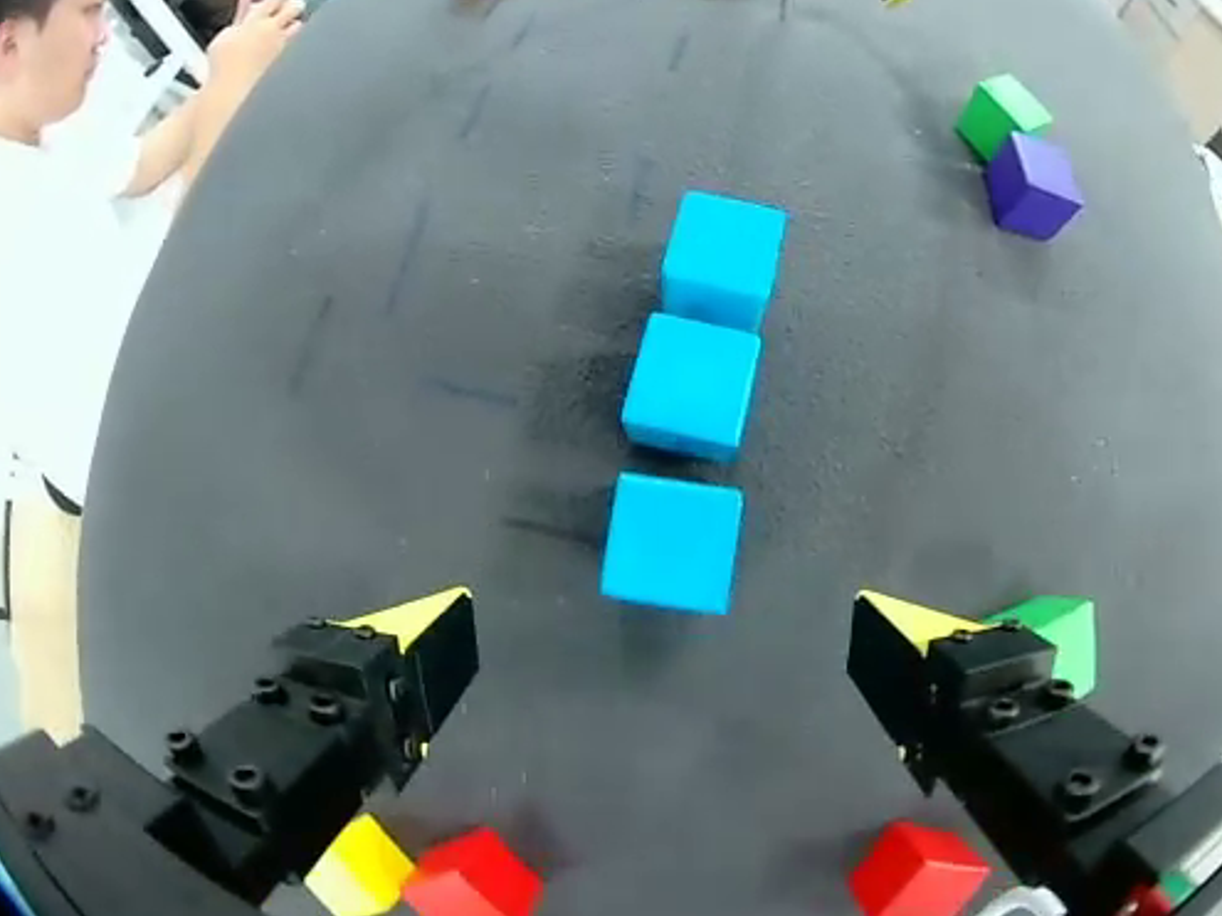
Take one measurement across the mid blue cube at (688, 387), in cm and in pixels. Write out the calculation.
Real size ≈ 3.0 cm
Endpoints: (633, 375), (748, 401)
Size in the image = sqrt((748 - 633)^2 + (401 - 375)^2) = 118 px
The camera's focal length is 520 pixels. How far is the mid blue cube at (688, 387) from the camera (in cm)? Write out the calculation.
Depth = focal length * real size / size in the image = 520 * 3.0 / 118 = 13.2 cm
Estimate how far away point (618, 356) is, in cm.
16.4
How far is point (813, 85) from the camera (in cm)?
19.4
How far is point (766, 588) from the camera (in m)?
0.145
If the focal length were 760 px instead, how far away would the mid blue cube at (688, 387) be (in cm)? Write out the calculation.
Depth = focal length * real size / size in the image = 760 * 3.0 / 118 = 19.3 cm
